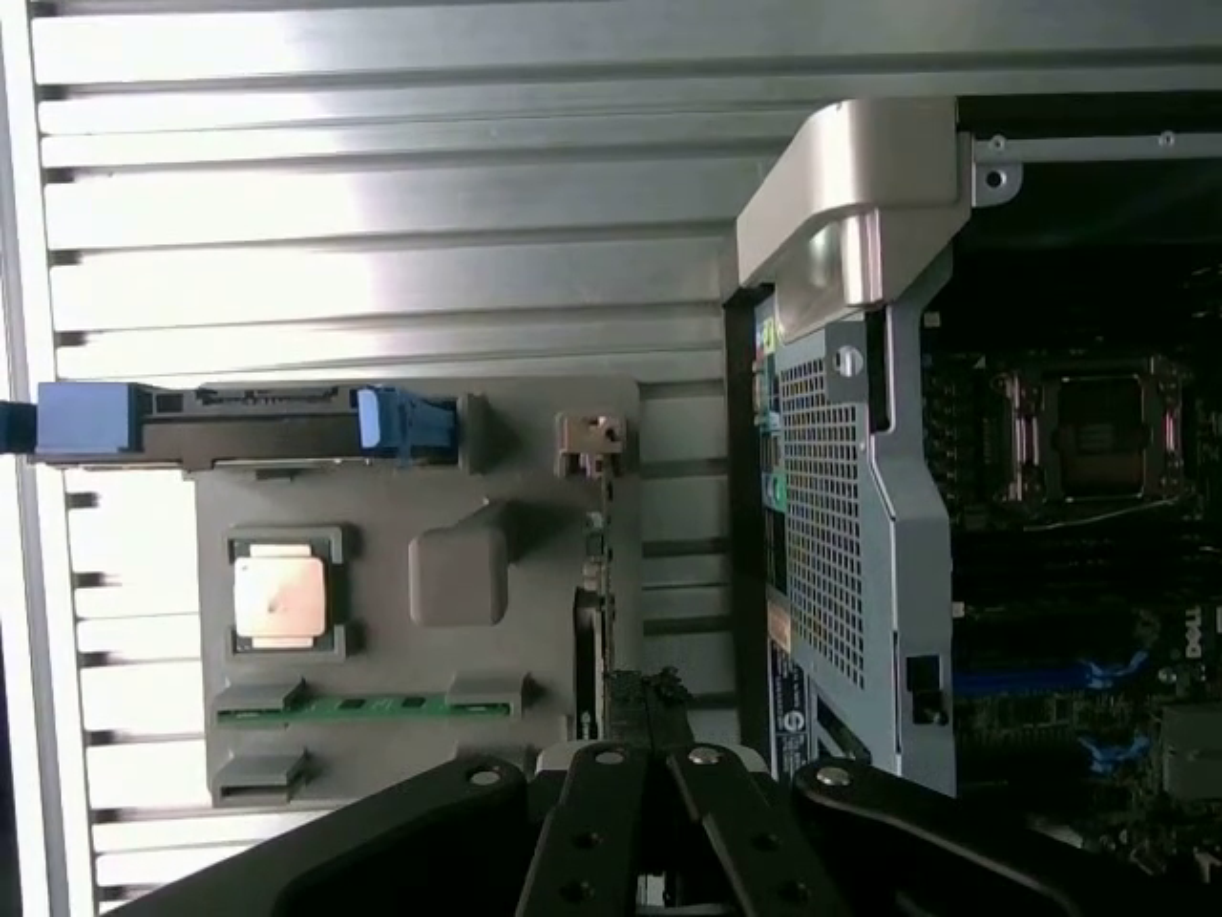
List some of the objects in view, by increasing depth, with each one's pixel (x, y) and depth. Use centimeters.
1. metal bracket: [999, 161], 21.2 cm
2. green RAM module: [312, 709], 35.1 cm
3. computer processor: [289, 591], 35.4 cm
4. black computer motherboard: [1074, 398], 36.3 cm
5. gray parts tray: [413, 688], 37.3 cm

